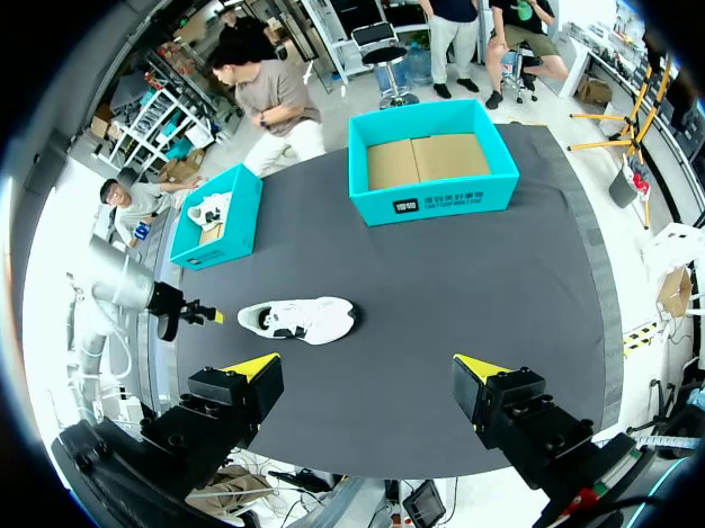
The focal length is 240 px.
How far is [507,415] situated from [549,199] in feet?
2.169

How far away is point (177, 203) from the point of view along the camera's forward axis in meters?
1.618

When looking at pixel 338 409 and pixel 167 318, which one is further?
pixel 338 409

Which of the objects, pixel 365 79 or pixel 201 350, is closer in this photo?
pixel 201 350

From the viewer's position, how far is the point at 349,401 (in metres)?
0.493

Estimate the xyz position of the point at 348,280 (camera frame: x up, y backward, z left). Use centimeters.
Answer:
(-4.2, -58.6, 1.0)

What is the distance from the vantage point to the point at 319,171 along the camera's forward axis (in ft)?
2.434

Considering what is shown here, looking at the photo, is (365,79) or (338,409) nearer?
(338,409)

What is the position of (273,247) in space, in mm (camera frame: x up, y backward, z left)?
(54, -708, 248)

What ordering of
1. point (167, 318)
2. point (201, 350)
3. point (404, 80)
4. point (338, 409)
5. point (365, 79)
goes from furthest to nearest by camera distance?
point (365, 79)
point (404, 80)
point (201, 350)
point (338, 409)
point (167, 318)

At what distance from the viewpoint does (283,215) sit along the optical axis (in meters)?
0.735

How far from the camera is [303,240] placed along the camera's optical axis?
26.53 inches

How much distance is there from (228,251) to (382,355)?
573 millimetres

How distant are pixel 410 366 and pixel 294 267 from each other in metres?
0.405

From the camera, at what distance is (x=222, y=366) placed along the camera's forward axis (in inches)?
25.70

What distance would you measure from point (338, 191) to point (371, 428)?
2.122 feet

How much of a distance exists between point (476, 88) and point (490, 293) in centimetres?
225.9

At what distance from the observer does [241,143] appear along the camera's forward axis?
2.545 m

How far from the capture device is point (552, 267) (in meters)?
0.417

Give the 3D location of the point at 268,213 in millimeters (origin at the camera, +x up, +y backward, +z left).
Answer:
(174, -764, 289)

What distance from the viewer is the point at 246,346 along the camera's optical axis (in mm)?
640

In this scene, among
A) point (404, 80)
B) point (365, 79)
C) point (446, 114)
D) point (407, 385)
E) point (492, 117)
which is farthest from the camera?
point (365, 79)

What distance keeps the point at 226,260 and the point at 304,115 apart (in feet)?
3.159
